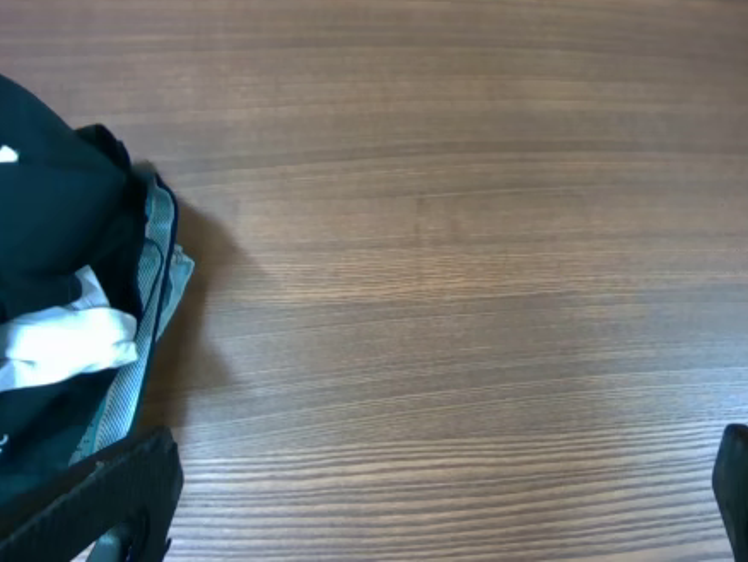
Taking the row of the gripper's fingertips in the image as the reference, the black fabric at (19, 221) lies above it.
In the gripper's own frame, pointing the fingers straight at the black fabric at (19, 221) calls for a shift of 10.1 inches to the left and 2.1 inches down.
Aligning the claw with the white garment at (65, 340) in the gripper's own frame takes 9.1 inches to the left and 4.7 inches down.
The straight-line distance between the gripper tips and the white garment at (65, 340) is 13.0 inches.
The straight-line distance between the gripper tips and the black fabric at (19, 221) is 13.7 inches.
